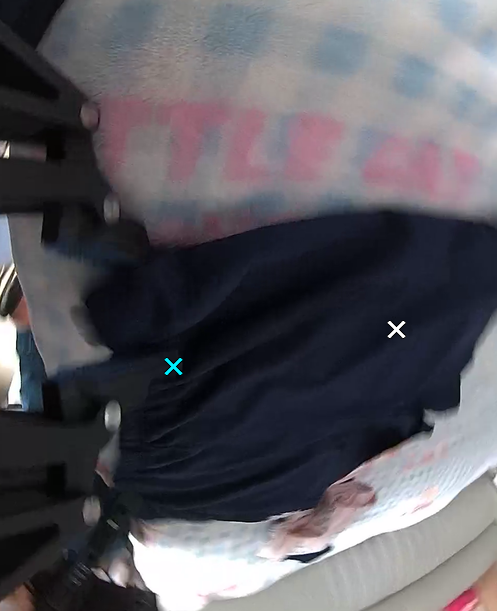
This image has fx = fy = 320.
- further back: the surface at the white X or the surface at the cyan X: surface at the white X
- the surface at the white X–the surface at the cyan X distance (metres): 0.111
